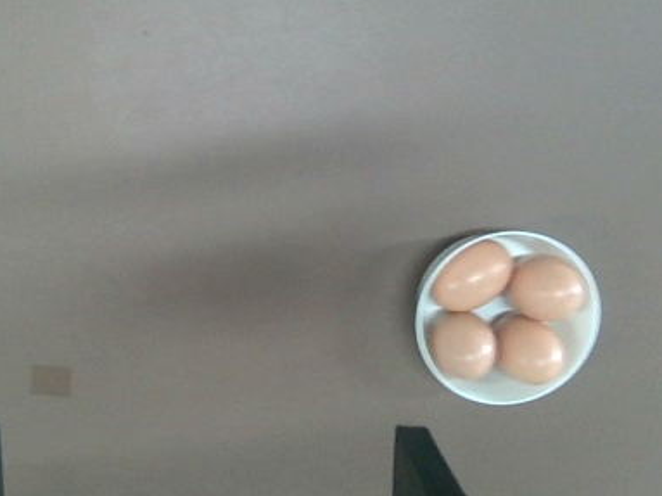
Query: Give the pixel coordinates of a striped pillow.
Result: I can't see the striped pillow here.
Query: How far is the point at 498,61 from me, looking through this camera?
Result: 46 cm.
Query: How far is the egg bowl from me, looking through this camera?
Result: 49 cm.
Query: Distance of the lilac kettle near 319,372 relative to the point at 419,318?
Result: There isn't a lilac kettle in this view.
